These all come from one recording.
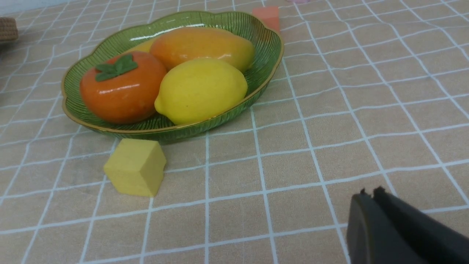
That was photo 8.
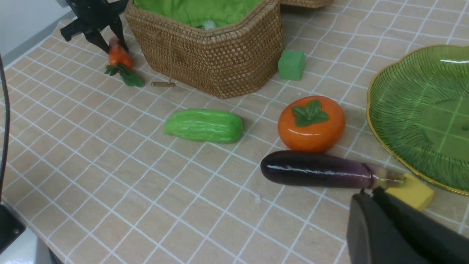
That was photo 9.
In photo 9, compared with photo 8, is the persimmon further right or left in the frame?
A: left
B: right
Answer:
B
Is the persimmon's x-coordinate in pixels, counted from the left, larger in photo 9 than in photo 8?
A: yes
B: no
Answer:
A
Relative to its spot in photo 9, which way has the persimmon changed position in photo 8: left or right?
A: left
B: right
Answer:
A
